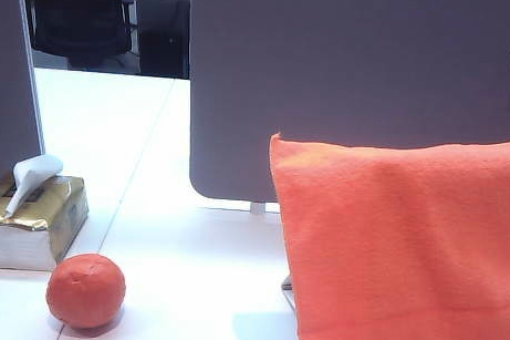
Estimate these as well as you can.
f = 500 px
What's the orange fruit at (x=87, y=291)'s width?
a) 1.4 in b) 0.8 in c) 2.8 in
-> c
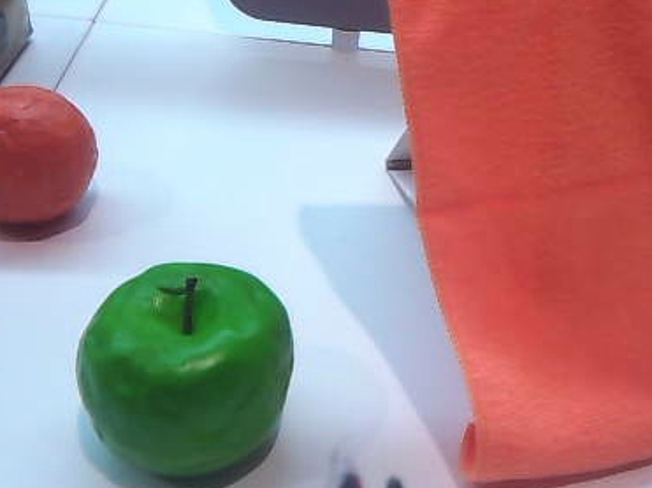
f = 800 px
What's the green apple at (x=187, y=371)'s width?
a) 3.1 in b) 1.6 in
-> a
